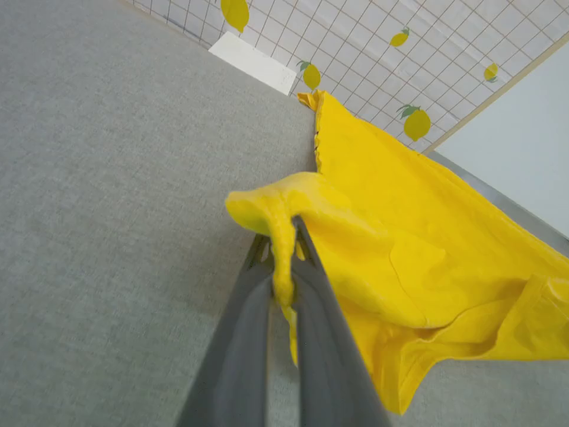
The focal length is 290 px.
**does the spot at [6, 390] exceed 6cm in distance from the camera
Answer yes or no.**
Yes

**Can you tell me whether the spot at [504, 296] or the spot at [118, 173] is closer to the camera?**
spot at [118, 173]

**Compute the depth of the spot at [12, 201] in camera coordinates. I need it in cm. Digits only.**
15.3

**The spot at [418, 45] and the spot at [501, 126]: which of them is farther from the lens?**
spot at [501, 126]

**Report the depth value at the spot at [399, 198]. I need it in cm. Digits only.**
31.2

